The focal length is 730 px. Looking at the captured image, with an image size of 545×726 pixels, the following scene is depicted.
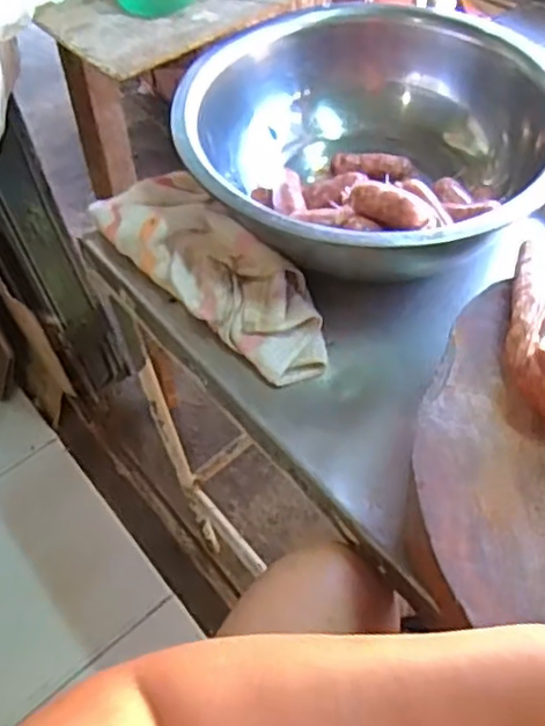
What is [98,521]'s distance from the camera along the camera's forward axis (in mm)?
1288

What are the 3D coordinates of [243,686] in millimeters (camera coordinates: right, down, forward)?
(-12, 138, 330)

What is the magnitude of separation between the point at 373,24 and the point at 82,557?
3.205 feet

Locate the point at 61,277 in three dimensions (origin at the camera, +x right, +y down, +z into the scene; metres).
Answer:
(-0.358, -0.148, 1.254)

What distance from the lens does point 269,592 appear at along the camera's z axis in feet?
1.776

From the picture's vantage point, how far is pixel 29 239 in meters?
1.153

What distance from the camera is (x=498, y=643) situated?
313 millimetres

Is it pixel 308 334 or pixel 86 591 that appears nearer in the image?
pixel 308 334

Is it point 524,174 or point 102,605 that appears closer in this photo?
point 524,174

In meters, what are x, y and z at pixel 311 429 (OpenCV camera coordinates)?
(0.033, 0.054, 0.606)

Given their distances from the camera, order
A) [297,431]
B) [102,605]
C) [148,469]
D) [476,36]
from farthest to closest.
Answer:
[148,469]
[102,605]
[476,36]
[297,431]

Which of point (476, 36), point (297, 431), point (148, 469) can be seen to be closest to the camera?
point (297, 431)

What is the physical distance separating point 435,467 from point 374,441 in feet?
0.442

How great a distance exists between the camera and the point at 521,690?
0.304 m

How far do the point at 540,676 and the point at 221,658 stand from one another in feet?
0.445

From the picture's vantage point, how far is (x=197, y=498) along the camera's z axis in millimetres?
1136

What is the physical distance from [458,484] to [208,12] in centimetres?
57.5

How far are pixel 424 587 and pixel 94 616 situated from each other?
2.816 ft

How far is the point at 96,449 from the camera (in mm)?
1376

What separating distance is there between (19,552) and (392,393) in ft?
2.954

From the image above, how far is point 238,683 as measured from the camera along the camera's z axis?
1.084 ft

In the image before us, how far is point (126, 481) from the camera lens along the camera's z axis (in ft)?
4.407
